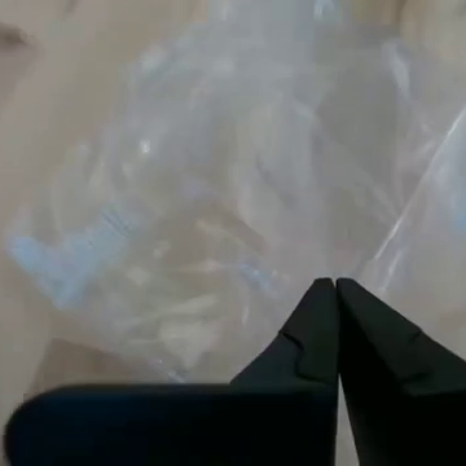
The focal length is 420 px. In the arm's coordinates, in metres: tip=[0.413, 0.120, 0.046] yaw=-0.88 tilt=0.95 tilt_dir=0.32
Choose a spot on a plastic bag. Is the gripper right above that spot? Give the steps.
Plastic bag: at (297, 161)
Spot straight below the gripper: (251, 348)
Offset right in the image ≈ 0.017 m
Offset up in the image ≈ 0.090 m
Image right, in the arm's axes = (cos(yaw), sin(yaw)) = (cos(-0.88), sin(-0.88)) = (0.637, -0.771)
Image up, in the arm's axes = (-sin(yaw), cos(yaw)) = (0.771, 0.637)
Move = offset right · image right + offset up · image up = 0.017 · (0.637, -0.771) + 0.090 · (0.771, 0.637) = (0.080, 0.044) m
Target = tip + move = (0.413, 0.120) + (0.080, 0.044) = (0.493, 0.164) m
Length of the move = √(0.080² + 0.044²) = 0.091 m
Lined up (within 0.02 m)? 0.091 ≥ 0.02, so no
